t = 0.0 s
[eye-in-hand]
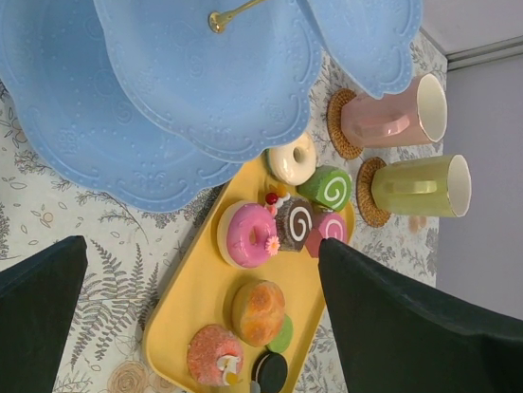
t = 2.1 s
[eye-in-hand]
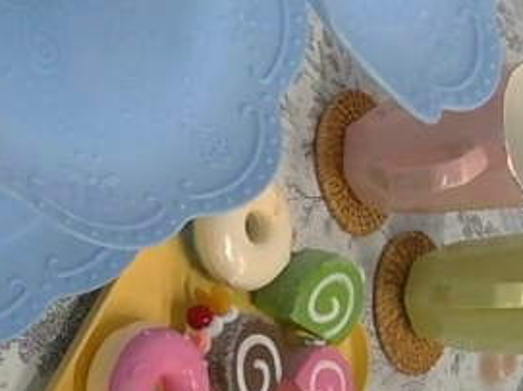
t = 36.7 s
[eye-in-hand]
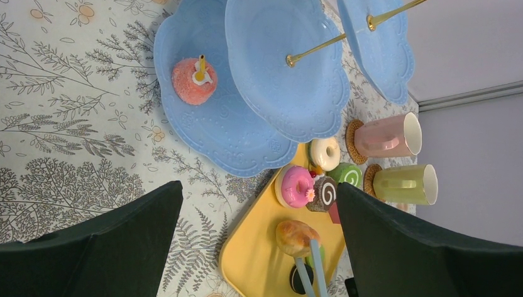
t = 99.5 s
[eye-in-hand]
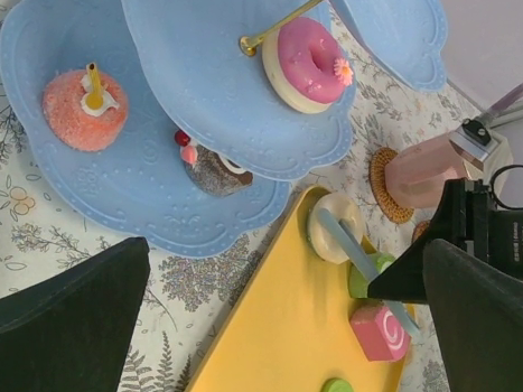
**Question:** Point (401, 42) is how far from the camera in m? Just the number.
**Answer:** 0.272

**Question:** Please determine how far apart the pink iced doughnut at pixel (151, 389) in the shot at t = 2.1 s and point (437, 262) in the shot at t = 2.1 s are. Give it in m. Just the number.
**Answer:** 0.295

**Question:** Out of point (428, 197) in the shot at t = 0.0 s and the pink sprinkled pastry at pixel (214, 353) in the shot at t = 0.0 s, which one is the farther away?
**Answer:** point (428, 197) in the shot at t = 0.0 s

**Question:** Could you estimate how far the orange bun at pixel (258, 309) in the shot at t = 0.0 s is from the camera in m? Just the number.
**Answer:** 0.407

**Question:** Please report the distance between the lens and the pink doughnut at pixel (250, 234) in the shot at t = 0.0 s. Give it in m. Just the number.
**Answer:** 0.409

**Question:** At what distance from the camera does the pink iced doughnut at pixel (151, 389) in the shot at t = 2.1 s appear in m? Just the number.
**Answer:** 0.387

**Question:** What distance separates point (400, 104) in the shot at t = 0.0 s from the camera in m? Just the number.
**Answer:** 0.497

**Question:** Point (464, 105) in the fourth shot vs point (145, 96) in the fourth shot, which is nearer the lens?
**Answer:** point (145, 96) in the fourth shot

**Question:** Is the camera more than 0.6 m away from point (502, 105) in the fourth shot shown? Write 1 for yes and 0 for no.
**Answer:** 0

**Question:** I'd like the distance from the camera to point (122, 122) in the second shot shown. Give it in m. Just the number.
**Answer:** 0.288

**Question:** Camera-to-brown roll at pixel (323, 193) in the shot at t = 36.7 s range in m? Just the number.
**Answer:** 0.445

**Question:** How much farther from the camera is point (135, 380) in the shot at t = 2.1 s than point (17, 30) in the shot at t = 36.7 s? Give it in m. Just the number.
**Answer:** 0.139

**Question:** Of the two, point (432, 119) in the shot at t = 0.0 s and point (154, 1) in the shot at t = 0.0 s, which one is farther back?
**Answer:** point (432, 119) in the shot at t = 0.0 s

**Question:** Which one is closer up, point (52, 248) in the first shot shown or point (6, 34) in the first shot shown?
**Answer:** point (52, 248) in the first shot shown

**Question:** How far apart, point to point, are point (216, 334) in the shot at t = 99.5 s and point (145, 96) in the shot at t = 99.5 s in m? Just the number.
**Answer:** 0.195

